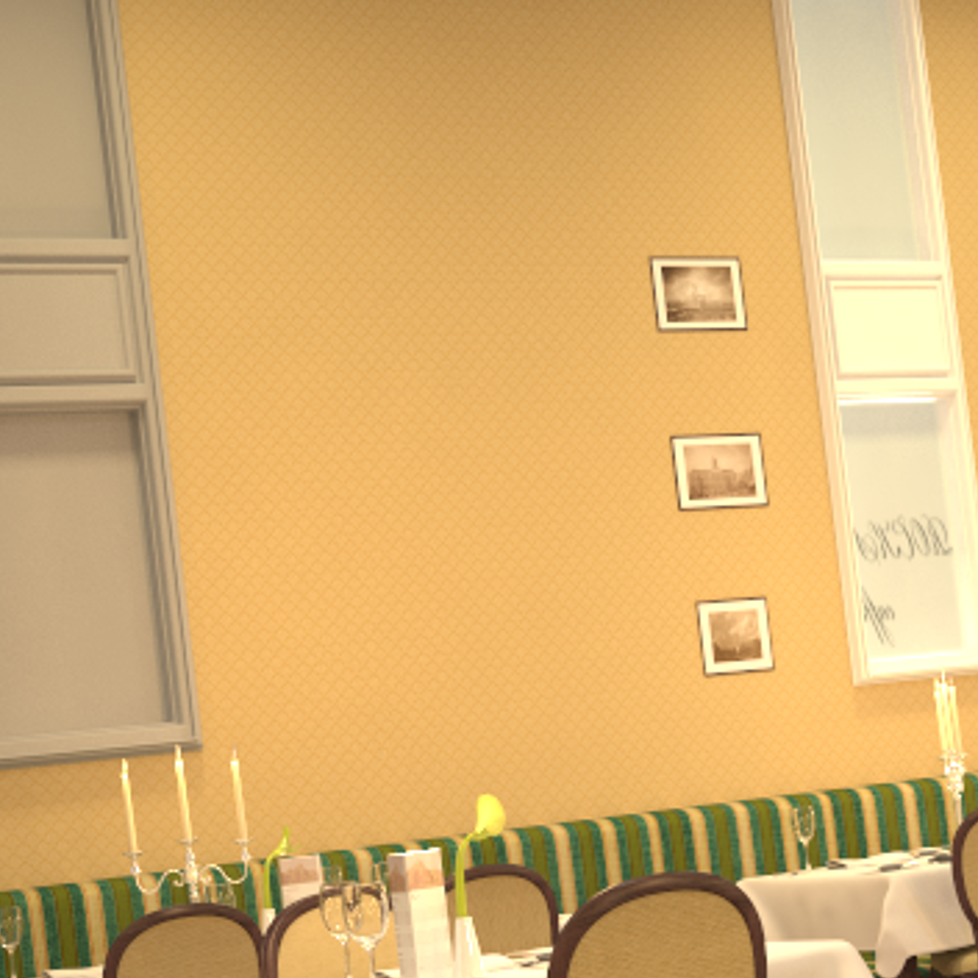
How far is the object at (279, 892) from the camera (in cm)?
742.6
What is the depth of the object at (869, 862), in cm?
861.6
